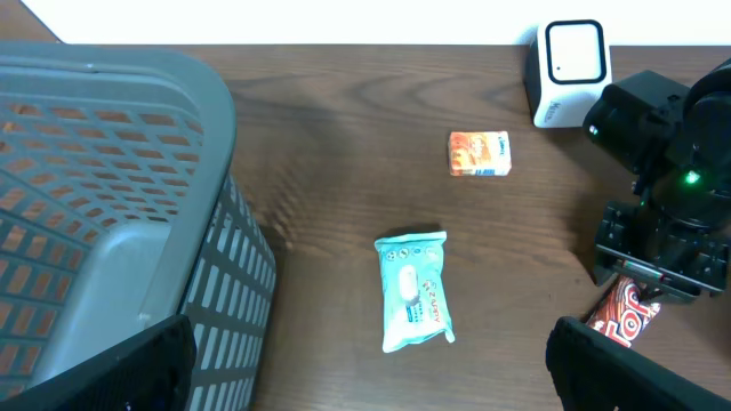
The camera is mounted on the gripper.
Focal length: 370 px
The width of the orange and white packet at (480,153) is 7.6 centimetres.
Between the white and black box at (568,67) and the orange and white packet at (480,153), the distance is 15.4 centimetres.
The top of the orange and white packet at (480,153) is 2.9 centimetres above the table.
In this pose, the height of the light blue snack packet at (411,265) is 3.8 centimetres.
